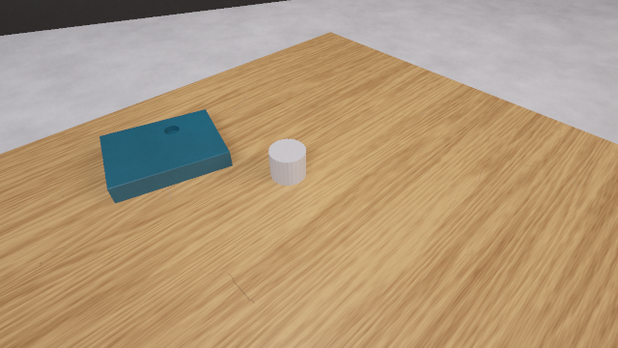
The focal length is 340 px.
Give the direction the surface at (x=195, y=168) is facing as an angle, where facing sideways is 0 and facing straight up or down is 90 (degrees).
1°
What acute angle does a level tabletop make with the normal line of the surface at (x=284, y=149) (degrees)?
90°
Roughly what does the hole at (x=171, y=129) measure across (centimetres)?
1.2 cm
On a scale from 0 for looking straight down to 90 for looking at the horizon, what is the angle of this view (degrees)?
47°
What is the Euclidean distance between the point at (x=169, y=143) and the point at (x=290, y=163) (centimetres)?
10.1 cm
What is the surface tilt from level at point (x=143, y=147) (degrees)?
0°
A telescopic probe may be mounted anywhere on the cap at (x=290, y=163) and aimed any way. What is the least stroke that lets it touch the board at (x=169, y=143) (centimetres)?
3.1 cm
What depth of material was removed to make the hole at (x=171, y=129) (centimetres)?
0.5 cm
